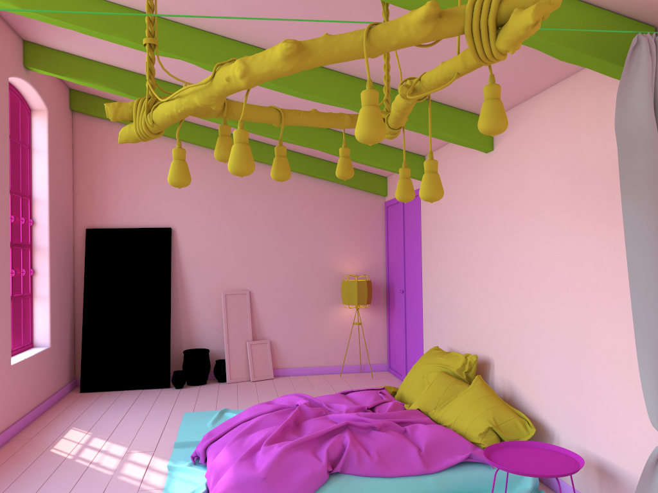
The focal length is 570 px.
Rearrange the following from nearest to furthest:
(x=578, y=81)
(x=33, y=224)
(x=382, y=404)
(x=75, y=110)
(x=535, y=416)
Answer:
(x=578, y=81)
(x=535, y=416)
(x=382, y=404)
(x=33, y=224)
(x=75, y=110)

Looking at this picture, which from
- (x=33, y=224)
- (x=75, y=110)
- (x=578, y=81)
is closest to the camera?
(x=578, y=81)

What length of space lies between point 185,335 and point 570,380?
5.66 meters

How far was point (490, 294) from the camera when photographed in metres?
5.15

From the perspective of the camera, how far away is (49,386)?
6819 mm

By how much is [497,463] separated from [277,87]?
10.9ft

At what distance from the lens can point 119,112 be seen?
2606mm

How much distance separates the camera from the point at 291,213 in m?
8.45

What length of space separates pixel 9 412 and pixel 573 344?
17.1ft

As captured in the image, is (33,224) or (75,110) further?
(75,110)

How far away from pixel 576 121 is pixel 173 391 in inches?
233

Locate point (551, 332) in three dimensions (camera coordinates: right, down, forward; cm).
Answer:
(162, 58, 417)

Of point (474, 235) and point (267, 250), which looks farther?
point (267, 250)

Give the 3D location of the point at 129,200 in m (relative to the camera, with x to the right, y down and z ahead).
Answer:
(-2.83, -0.74, 8.08)

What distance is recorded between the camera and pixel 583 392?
149 inches

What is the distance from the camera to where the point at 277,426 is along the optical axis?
14.7 ft

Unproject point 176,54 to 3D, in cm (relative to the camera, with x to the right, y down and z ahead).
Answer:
(-123, -160, 461)

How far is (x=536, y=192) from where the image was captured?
4344 millimetres

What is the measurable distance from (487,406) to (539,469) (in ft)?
3.35

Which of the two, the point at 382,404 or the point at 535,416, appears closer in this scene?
the point at 535,416

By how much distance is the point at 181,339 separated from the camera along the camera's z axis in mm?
8164

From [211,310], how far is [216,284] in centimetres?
39

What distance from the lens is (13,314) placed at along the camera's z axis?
6.34 m
